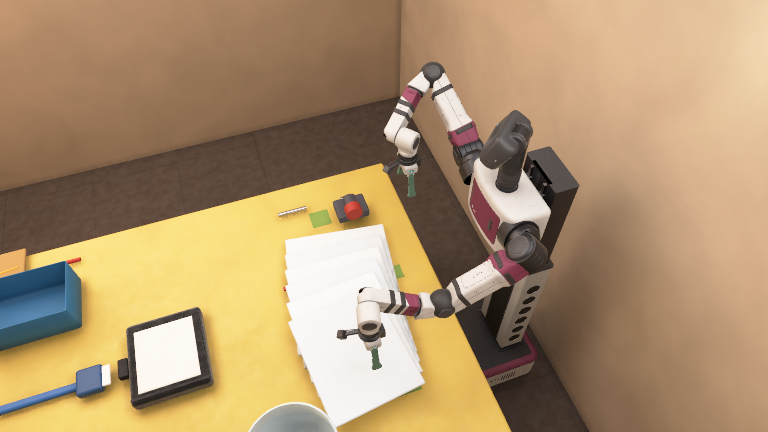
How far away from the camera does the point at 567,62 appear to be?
1.875 meters

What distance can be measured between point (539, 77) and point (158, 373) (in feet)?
5.569

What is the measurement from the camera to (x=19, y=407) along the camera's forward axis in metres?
1.811

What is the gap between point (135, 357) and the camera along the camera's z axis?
1871 mm

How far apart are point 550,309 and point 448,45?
1386mm

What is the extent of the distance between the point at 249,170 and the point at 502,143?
90.38 inches

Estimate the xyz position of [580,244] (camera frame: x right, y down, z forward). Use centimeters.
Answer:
(74.7, 10.8, 211.1)

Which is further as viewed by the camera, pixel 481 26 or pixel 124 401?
pixel 481 26

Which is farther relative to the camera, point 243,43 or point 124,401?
point 243,43

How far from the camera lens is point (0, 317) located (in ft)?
6.656

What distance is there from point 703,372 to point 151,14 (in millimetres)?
2891

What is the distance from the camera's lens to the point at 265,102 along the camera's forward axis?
3528mm

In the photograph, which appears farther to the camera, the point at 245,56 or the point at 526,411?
the point at 245,56

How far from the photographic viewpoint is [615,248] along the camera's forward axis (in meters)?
1.900

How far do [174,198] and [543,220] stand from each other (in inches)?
95.05

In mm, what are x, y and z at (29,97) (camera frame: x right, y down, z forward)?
(-1902, -636, 2980)

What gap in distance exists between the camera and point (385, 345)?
1.866m

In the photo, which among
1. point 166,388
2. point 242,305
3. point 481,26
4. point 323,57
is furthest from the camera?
point 323,57

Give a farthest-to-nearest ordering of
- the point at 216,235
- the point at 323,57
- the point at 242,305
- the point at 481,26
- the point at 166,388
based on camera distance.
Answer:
the point at 323,57 → the point at 481,26 → the point at 216,235 → the point at 242,305 → the point at 166,388

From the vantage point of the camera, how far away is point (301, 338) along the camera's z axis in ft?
6.173

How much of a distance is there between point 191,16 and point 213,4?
0.440 feet

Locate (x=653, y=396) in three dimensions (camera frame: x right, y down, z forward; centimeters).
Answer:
(93.3, 62.5, 192.2)

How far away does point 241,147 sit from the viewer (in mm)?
3576
